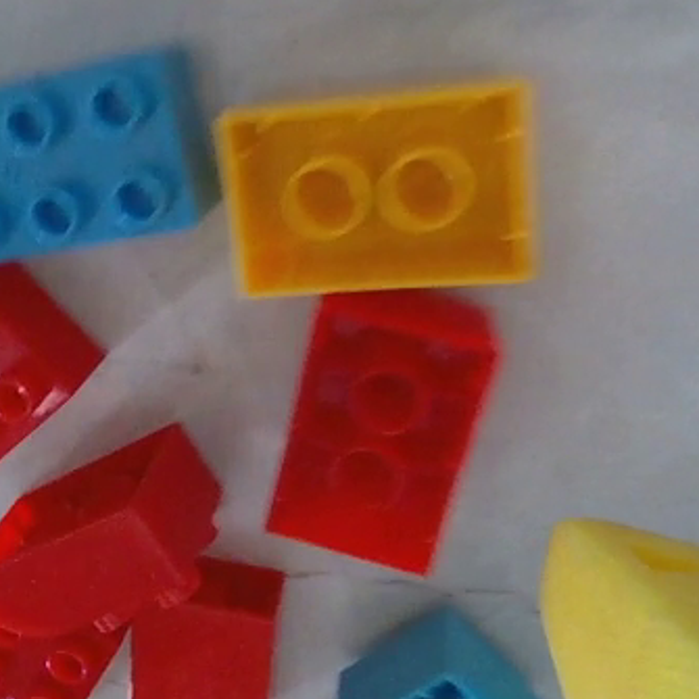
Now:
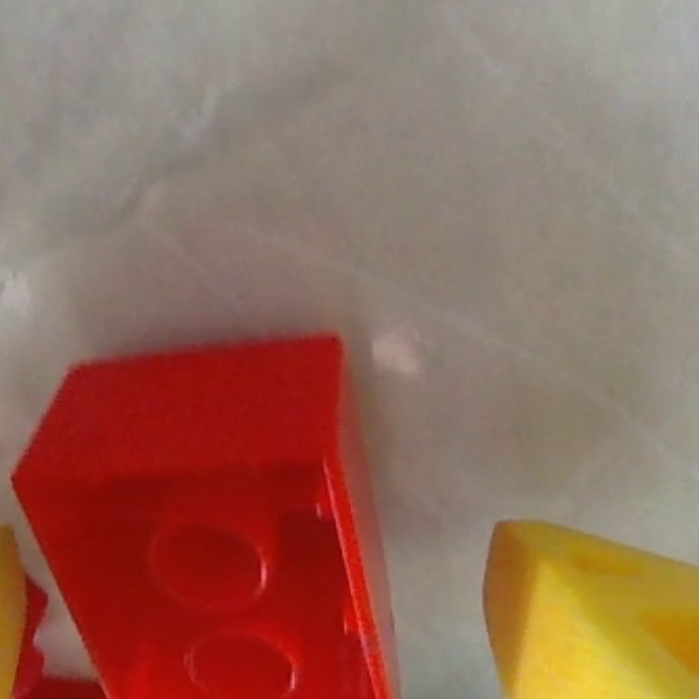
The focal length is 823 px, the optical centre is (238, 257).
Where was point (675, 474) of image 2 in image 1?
[644, 418]
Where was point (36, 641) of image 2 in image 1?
[214, 520]
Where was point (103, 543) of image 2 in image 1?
[312, 397]
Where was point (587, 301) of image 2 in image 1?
[593, 298]
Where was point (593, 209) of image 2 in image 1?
[598, 242]
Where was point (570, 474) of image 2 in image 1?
[579, 413]
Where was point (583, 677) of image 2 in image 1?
on the gripper
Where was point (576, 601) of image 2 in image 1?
on the gripper
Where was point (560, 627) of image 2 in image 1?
on the gripper
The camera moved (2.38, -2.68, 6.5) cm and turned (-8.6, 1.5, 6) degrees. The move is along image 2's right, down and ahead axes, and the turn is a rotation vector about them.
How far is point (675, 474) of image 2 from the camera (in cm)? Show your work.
Match in image 1: (644, 418)
Lens distortion: small
Corrected for the turn = (644, 418) rotated by (8.6, -1.5, -6) degrees = (620, 251)
Disparity in y = 251 − 474 = -223 px
Pixels from centre = 251 − 257 = -6 px
Depth = (focal length × move down − pixels from centre × move ahead) / disparity = (823 × (-2.68) − (-6) × 6.5) / (-223) = (-2205.64 − (-39)) / (-223) = -2166.64 / (-223) = 9.7 cm
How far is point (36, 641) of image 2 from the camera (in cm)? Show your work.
Match in image 1: (214, 520)
Lens distortion: small
Corrected for the turn = (214, 520) rotated by (8.6, -1.5, -6) degrees = (214, 392)
Disparity in y = 392 − 641 = -249 px
Pixels from centre = 392 − 257 = 135 px
Depth = (focal length × move down − pixels from centre × move ahead) / disparity = (823 × (-2.68) − 135 × 6.5) / (-249) = (-2205.64 − 877.5) / (-249) = -3083.14 / (-249) = 12.4 cm
